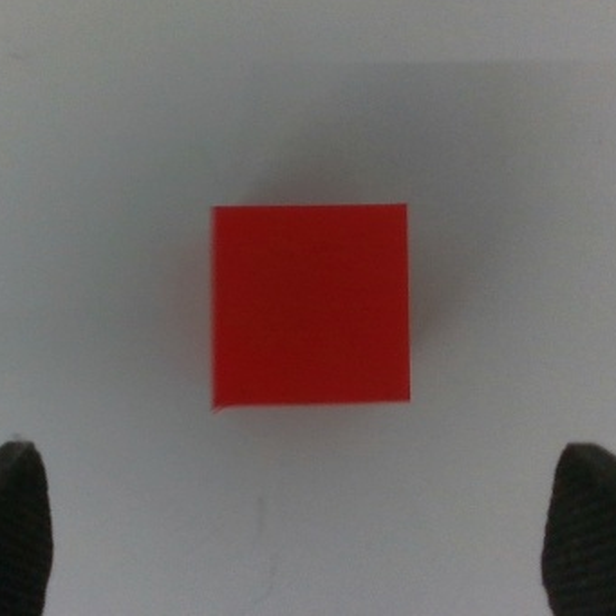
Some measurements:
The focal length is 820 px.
The real width of the red cube is roughly 50 mm.
Seen from the camera, the red cube lies at a depth of 210 mm.
